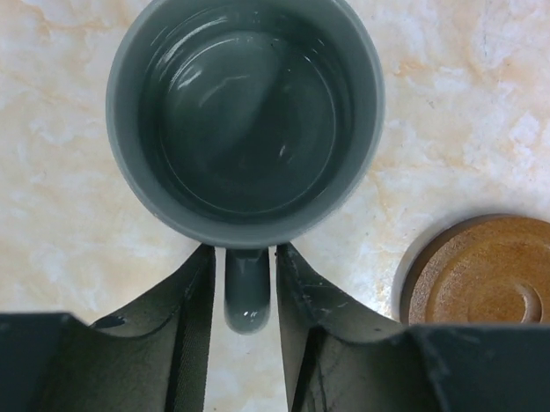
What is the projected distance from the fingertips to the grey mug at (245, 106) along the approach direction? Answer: 1.8 in.
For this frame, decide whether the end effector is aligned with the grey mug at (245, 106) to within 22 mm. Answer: No.
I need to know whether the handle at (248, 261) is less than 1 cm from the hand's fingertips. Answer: No.
